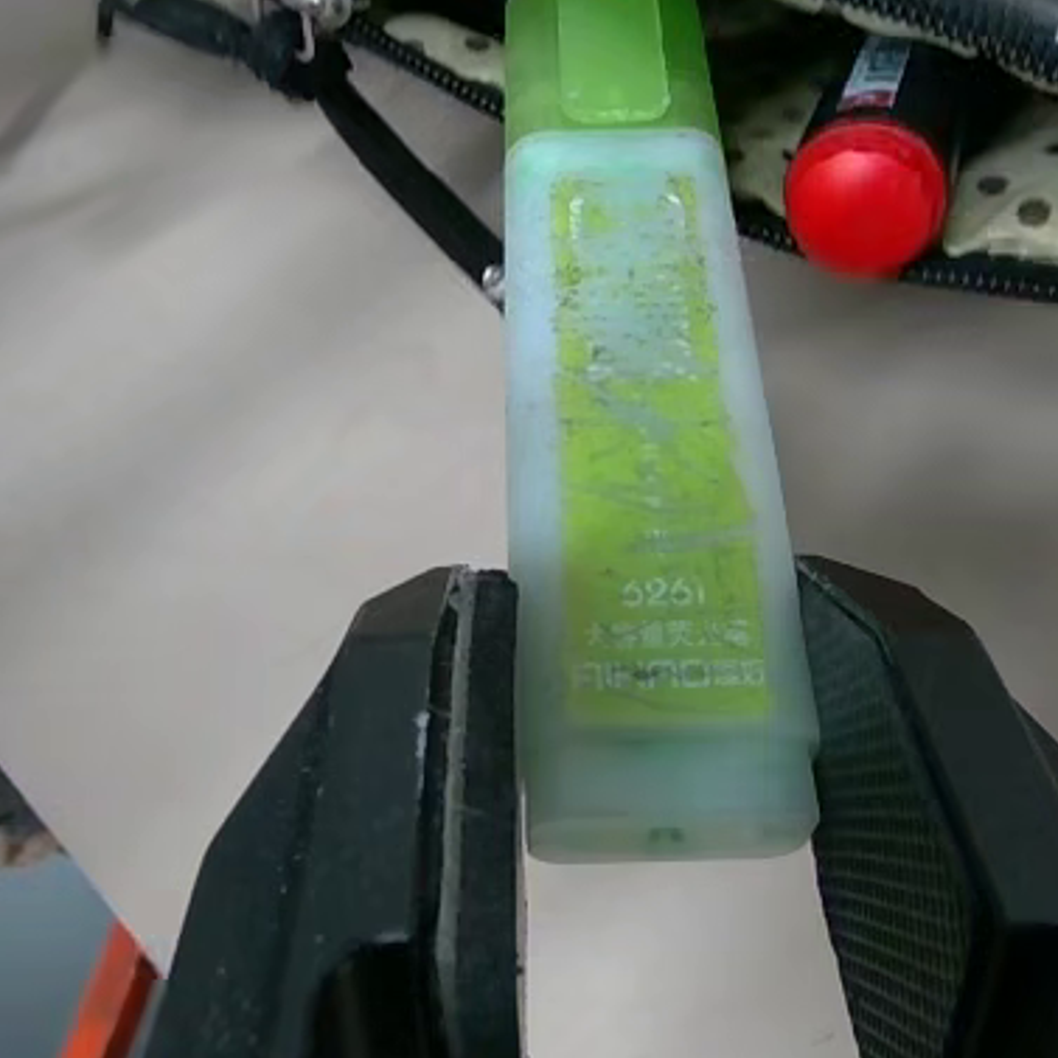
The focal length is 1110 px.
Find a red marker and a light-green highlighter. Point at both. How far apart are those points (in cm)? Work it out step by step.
Red marker: pixel (865, 192), depth ≈ 12.6 cm
Light-green highlighter: pixel (635, 377), depth ≈ 10.2 cm
Offset across the image ≈ 3.7 cm
Depth offset = 12.6 - 10.2 = 2.4 cm
Straight-line distance = √(offset across the image² + depth offset²) = √(3.7² + 2.4²) = 4.4 cm
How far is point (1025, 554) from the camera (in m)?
0.17
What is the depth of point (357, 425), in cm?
21.2
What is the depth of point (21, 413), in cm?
23.9
